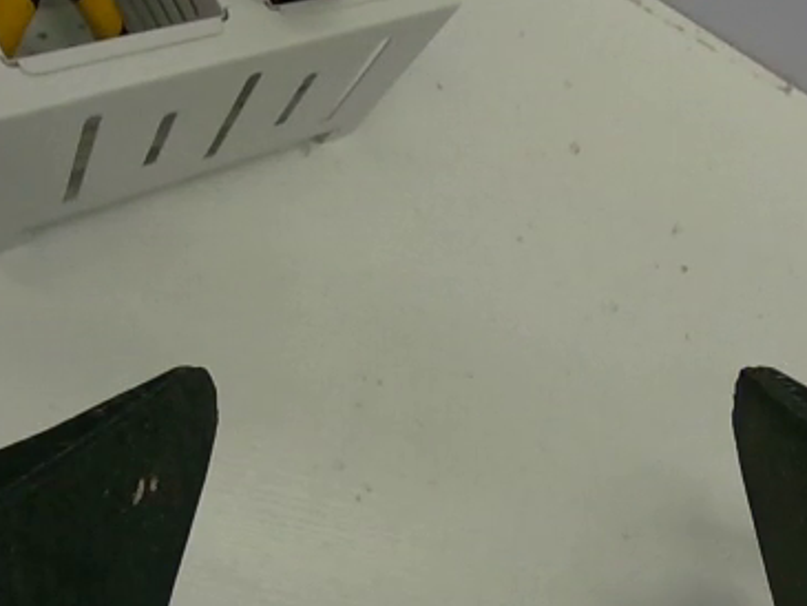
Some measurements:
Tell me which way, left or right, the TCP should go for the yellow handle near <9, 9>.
Left, judging by the image.
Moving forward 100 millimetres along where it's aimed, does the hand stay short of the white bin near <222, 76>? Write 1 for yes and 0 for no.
1
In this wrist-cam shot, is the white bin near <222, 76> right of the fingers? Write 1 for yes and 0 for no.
0
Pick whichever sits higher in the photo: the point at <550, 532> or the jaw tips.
The jaw tips are higher in the photo.
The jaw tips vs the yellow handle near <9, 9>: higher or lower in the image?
In the image, the jaw tips appear lower than the yellow handle near <9, 9>.
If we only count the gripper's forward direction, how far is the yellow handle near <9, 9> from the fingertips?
18.3 centimetres in the pointing direction.
